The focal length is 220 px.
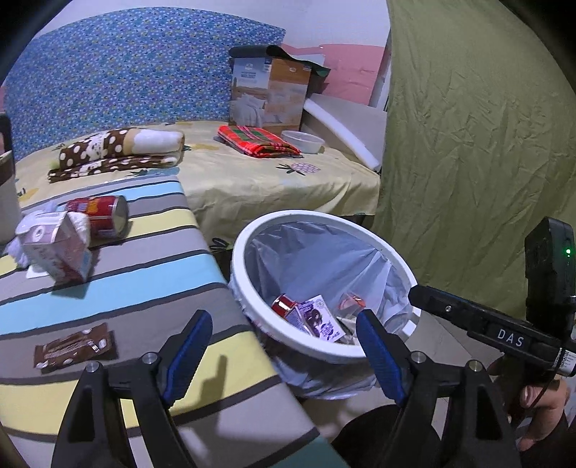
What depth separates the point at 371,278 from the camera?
1.082ft

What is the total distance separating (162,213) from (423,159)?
3.200ft

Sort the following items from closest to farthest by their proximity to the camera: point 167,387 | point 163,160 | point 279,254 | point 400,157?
1. point 167,387
2. point 279,254
3. point 163,160
4. point 400,157

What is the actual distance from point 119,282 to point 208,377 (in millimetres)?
128

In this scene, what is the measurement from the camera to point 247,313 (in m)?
0.194

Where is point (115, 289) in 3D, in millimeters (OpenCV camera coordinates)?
(-161, 35, 164)

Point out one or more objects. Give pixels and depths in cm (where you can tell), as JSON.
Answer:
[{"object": "small carton", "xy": [58, 248]}, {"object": "cardboard box", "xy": [270, 94], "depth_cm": 94.0}, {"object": "brown wrapper", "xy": [76, 347]}, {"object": "striped table", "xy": [144, 295], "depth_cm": 17.0}, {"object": "yellow sheet", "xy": [252, 180], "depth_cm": 60.5}, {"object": "red can", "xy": [283, 304], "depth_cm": 34.5}]

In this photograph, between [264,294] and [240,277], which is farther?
[264,294]

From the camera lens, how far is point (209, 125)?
3.660 feet

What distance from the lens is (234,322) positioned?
0.176 metres

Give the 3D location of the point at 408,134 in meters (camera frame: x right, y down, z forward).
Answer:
(0.545, -0.519, 0.766)

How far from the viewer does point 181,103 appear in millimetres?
1027

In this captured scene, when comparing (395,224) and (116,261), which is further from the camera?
(395,224)

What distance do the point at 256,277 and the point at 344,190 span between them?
2.000ft

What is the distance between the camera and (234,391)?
0.429ft

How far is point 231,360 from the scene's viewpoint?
0.491ft

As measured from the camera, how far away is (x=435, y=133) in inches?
26.80

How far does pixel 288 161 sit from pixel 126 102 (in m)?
1.046
